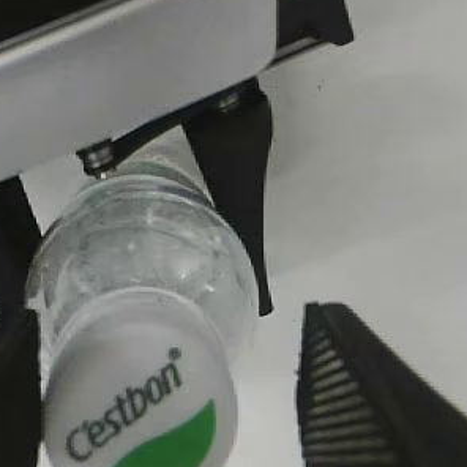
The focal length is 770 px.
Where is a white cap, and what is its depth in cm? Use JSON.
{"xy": [141, 404], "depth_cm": 11.5}
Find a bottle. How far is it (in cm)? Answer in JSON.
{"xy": [152, 317], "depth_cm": 11.7}
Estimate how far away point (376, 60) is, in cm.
29.1
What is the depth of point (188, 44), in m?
0.123
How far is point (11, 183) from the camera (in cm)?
23.4
